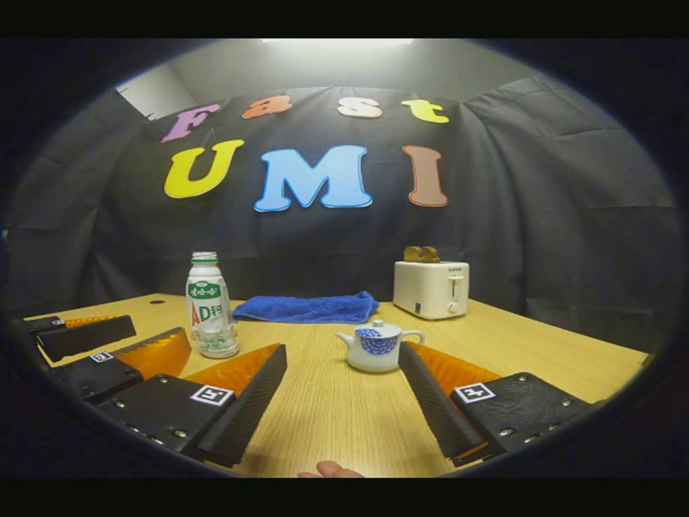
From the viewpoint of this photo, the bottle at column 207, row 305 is 26 cm away.
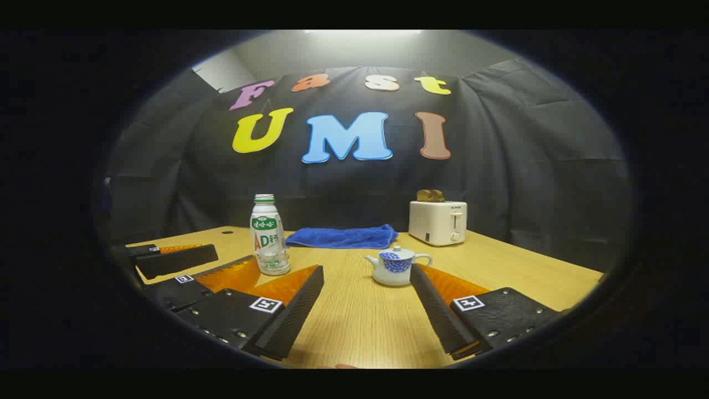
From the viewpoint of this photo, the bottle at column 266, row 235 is 29 cm away.
